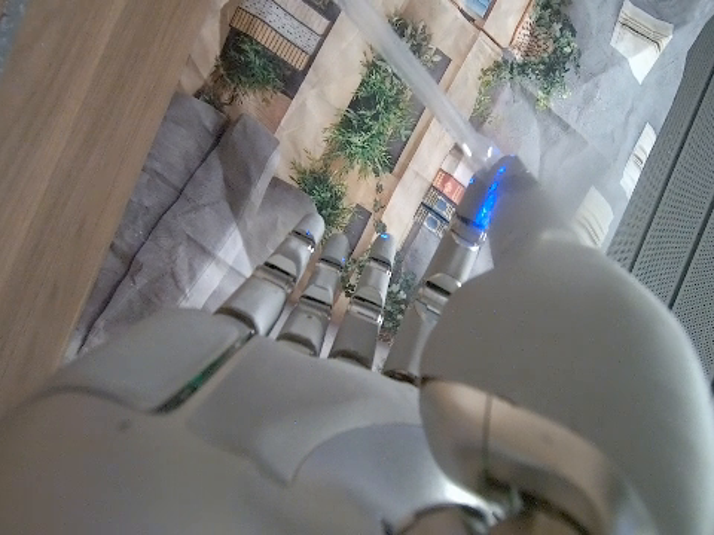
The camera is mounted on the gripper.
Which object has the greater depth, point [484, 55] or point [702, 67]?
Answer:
point [702, 67]
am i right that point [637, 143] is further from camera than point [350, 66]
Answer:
yes
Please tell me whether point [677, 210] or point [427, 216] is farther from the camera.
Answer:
point [677, 210]
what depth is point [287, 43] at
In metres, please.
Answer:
about 0.526m
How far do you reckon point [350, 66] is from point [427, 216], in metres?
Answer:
about 0.259m
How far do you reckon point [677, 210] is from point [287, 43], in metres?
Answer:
about 1.543m
